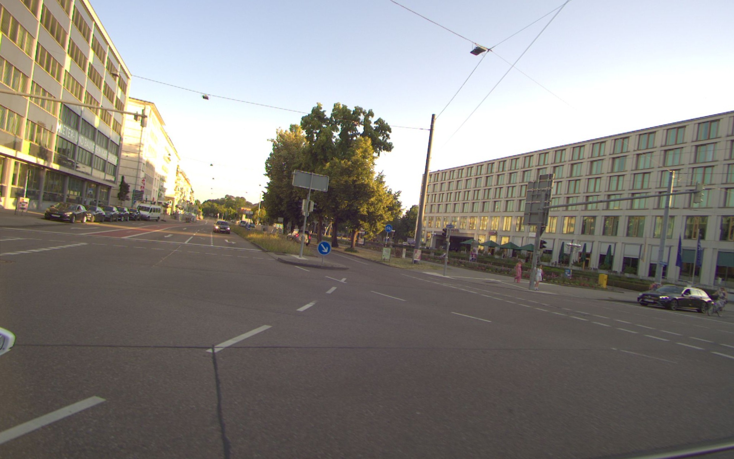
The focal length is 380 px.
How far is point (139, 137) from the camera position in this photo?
77.3 m

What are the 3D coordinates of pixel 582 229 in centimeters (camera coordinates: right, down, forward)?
(3665, -174, 6463)

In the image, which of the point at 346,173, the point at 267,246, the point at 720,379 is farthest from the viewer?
the point at 346,173

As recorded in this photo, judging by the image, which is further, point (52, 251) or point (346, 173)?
point (346, 173)

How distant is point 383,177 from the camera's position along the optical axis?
126 feet

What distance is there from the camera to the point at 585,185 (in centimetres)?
6499

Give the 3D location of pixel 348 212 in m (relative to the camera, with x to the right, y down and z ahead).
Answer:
(-2.01, -2.61, 37.89)

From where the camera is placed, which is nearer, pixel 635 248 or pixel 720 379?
pixel 720 379

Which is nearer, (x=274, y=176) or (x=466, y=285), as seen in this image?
(x=466, y=285)

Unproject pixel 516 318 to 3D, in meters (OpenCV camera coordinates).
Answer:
(3.81, 1.94, 9.74)

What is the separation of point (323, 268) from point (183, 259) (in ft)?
18.8

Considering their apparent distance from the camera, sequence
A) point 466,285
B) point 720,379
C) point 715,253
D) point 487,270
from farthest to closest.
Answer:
point 715,253
point 487,270
point 466,285
point 720,379

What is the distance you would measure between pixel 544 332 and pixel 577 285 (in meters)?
26.7

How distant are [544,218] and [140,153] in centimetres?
8042

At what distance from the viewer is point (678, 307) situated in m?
22.7

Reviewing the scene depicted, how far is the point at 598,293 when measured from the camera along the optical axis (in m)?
26.7

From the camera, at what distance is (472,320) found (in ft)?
27.8

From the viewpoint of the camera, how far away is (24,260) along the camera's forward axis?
8760mm

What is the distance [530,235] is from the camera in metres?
74.8

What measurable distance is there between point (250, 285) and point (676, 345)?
10.1 m

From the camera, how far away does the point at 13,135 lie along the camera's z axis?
3119 cm

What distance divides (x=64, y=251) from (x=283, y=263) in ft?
25.3

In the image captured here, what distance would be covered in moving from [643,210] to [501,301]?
55753 mm
